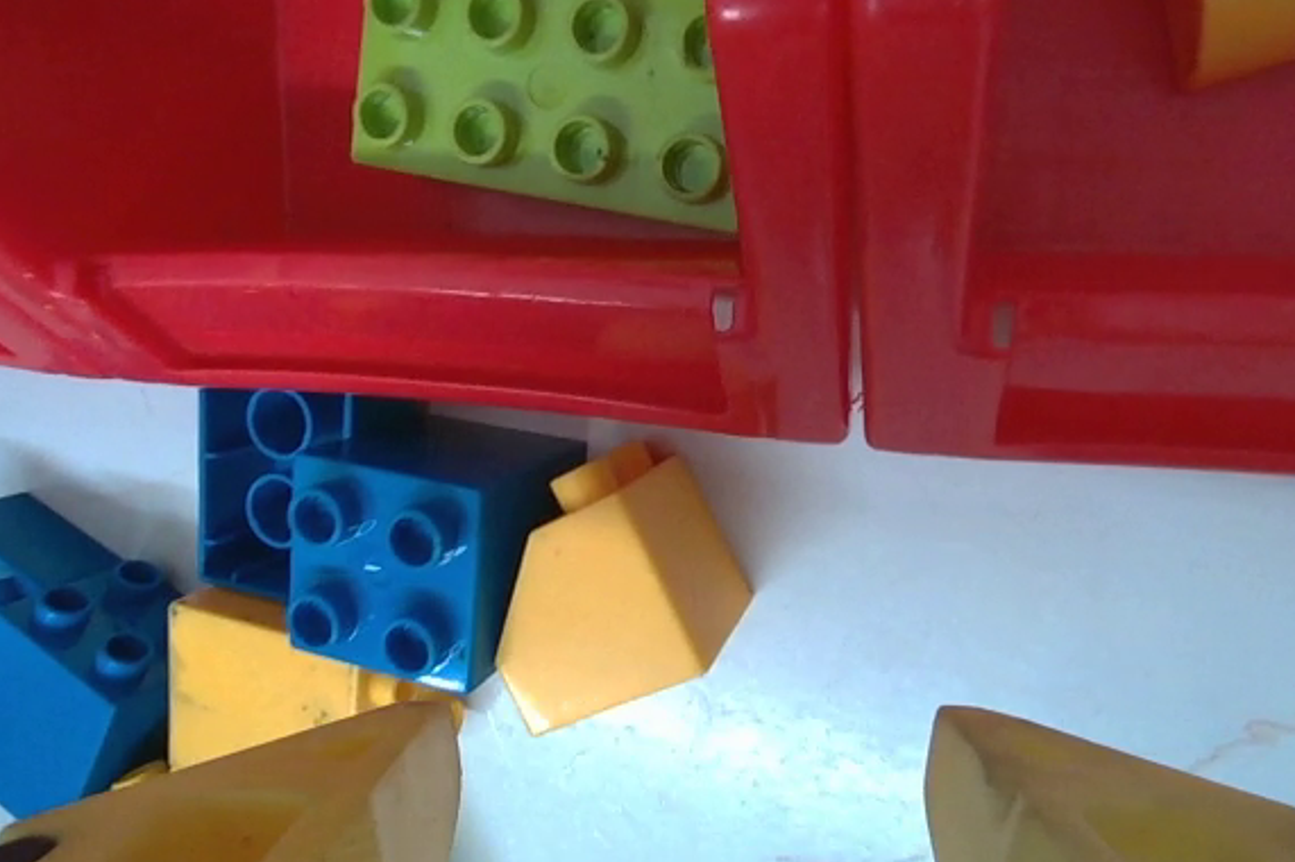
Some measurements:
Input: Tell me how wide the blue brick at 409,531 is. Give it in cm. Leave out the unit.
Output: 3.5
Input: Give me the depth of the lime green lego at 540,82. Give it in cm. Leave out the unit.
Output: 12.8
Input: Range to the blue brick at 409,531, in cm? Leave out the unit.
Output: 12.8
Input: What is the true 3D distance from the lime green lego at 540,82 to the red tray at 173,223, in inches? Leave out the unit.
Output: 2.5
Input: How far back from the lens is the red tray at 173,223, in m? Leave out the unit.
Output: 0.139
